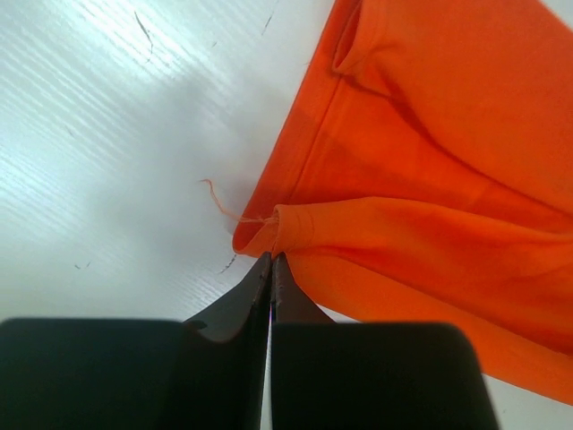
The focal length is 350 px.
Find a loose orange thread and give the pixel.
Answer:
(215, 197)

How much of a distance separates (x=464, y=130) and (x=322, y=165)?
105mm

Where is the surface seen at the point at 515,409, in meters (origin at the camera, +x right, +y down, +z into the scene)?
(0.259, 0.217, 0.395)

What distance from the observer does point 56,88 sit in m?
0.181

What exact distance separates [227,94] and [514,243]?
0.248m

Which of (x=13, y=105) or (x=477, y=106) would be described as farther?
(x=477, y=106)

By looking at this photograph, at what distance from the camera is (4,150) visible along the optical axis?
0.183 metres

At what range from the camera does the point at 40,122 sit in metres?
0.184

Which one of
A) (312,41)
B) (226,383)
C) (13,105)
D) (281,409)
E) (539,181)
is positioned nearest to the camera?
(281,409)

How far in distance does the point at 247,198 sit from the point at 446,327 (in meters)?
0.200

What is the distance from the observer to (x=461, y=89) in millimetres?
237

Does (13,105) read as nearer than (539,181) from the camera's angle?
Yes

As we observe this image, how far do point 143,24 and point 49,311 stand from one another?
0.178 metres

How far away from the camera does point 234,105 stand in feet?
0.686

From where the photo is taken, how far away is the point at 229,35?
197 mm

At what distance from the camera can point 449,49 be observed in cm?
22.8

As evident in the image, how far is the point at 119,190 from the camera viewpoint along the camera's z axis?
0.673 feet

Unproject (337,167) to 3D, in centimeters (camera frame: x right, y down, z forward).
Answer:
(3.4, -3.4, 23.8)
